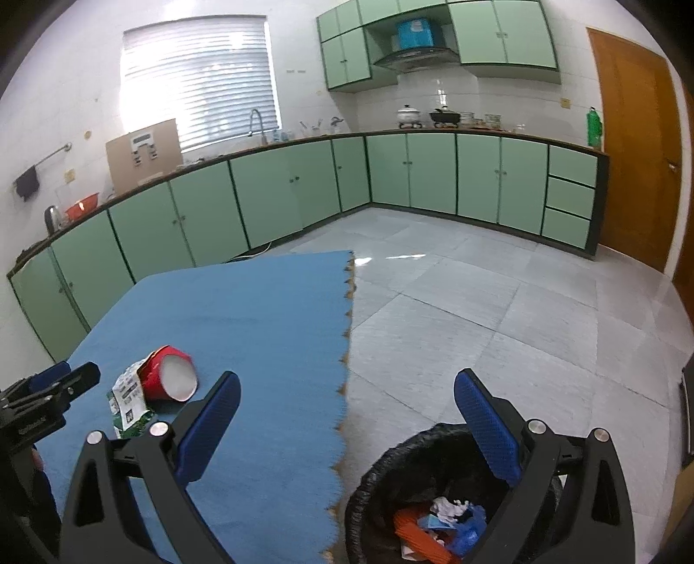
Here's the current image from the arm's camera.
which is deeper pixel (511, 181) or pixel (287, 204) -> pixel (287, 204)
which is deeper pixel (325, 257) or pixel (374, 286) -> pixel (374, 286)
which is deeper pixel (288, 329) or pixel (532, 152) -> pixel (532, 152)
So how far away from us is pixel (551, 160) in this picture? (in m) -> 1.17m
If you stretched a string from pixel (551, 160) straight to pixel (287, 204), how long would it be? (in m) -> 1.90m
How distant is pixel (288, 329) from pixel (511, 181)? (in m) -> 1.86m
